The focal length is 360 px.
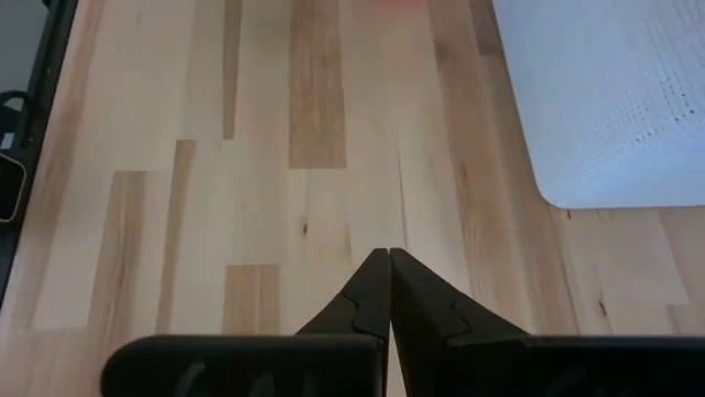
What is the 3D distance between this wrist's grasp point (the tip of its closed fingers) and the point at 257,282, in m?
0.167

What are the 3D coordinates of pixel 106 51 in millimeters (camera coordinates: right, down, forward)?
(-209, -127, 300)

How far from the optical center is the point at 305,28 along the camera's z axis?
32.9 centimetres

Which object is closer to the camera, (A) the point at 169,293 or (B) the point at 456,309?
(B) the point at 456,309

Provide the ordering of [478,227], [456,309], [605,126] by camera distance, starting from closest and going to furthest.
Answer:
[456,309]
[605,126]
[478,227]

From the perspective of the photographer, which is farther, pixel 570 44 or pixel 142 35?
pixel 142 35

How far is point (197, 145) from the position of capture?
0.919 feet

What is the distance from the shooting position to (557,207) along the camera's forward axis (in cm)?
29.4

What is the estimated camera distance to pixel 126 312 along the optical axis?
0.237 meters

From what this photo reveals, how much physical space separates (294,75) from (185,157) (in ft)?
0.376

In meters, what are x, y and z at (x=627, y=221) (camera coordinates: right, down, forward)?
(0.230, 0.017, 0.295)

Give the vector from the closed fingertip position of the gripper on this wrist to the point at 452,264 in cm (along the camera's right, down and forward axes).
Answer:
(6.5, 2.9, 16.0)

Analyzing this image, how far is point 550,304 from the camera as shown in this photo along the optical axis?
26.7 cm

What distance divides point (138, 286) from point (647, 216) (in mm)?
403

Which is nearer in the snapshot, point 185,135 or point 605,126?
point 605,126

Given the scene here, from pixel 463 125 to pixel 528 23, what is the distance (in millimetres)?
101

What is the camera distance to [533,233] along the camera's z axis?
284 mm

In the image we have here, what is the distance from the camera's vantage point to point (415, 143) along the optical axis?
0.984 ft

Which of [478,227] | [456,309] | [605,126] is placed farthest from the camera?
[478,227]

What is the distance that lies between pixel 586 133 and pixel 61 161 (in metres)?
0.381

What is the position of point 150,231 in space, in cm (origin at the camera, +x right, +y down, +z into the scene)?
(-14.5, 2.2, 25.5)

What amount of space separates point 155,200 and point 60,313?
0.093m

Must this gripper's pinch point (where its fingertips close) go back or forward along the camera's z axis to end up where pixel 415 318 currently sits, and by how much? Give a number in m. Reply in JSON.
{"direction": "back", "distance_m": 0.036}

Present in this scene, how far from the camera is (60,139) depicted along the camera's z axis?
271 millimetres

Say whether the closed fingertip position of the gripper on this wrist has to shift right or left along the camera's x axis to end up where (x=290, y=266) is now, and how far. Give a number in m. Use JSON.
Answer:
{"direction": "left", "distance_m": 0.055}

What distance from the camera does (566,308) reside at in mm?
267

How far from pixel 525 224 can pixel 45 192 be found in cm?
36.5
